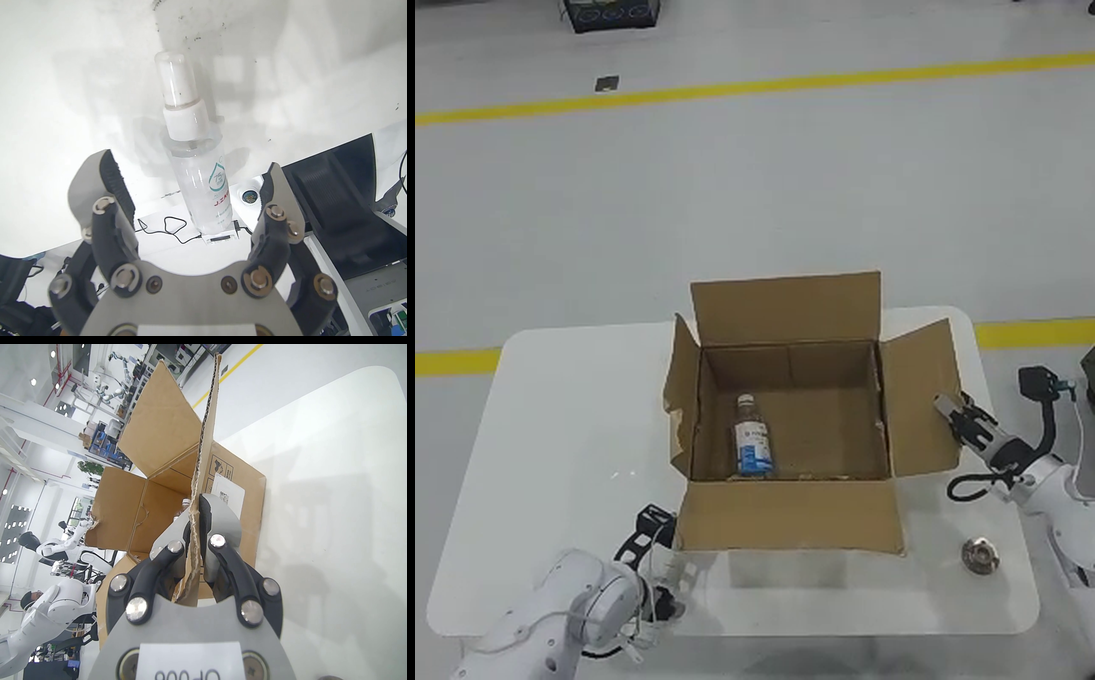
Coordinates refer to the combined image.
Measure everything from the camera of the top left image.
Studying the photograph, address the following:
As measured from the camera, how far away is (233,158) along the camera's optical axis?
0.156 metres

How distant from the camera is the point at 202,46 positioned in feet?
0.332

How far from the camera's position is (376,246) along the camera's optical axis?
476 millimetres

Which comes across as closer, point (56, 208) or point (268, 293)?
point (268, 293)

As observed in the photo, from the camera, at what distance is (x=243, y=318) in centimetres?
5.2

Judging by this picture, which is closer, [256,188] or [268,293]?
[268,293]

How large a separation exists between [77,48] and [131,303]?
0.444 ft

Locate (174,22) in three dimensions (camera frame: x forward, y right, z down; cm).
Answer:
(9.3, -1.6, -8.2)

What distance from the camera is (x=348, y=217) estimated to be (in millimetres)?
522

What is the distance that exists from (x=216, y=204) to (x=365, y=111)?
13.5 centimetres

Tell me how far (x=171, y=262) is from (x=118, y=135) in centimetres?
163.1

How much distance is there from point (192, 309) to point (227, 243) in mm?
1428

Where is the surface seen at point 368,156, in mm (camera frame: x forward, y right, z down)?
(506, 480, -34)

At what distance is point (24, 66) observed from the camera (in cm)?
9.9

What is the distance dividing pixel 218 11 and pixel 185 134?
71 mm

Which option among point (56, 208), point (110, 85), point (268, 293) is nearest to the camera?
point (268, 293)

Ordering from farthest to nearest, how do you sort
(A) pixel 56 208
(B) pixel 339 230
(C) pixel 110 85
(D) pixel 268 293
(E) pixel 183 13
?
(B) pixel 339 230
(A) pixel 56 208
(C) pixel 110 85
(E) pixel 183 13
(D) pixel 268 293

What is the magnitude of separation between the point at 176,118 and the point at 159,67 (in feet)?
0.090

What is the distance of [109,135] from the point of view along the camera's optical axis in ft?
0.443

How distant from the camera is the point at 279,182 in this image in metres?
0.111

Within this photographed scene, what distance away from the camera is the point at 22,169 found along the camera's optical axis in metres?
0.152

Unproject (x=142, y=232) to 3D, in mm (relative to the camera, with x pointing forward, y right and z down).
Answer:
(1268, -443, 469)

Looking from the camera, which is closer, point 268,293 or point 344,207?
point 268,293
